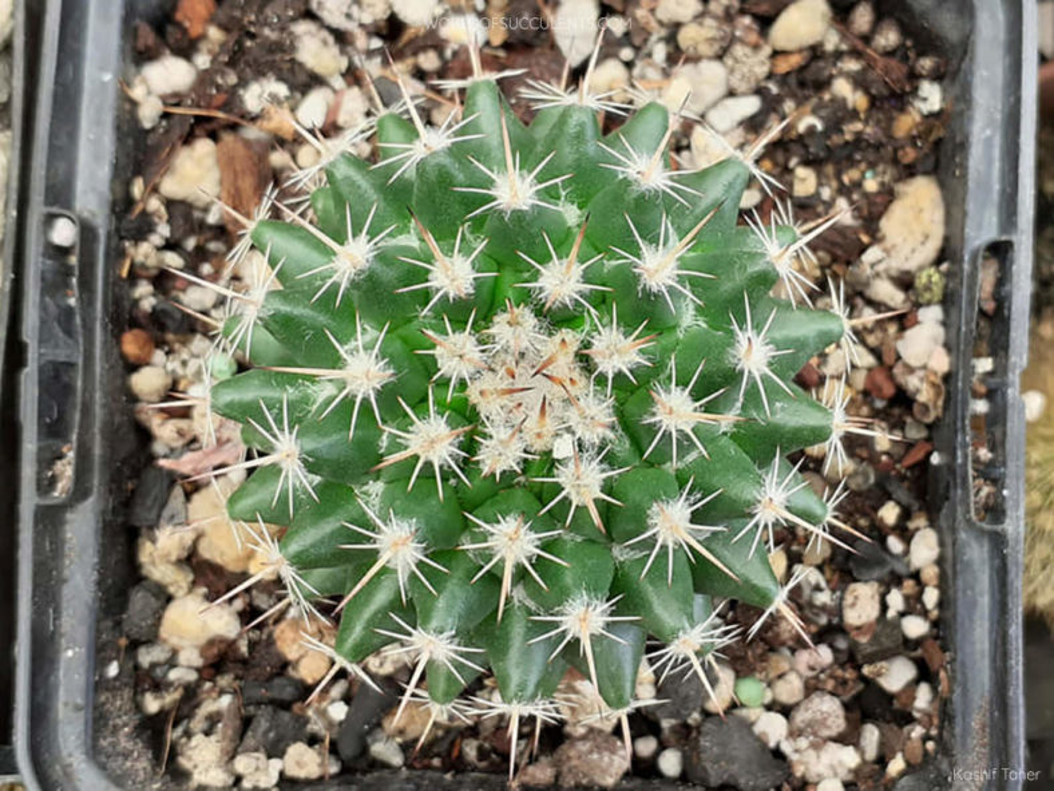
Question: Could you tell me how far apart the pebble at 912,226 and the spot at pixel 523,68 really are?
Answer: 42 mm

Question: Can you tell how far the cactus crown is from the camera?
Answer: 112 mm

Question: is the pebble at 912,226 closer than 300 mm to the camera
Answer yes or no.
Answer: yes

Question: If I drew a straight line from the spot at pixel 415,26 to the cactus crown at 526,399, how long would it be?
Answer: 59 mm

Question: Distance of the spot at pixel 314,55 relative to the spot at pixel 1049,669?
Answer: 101 mm

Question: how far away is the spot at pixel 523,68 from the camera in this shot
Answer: 155 mm

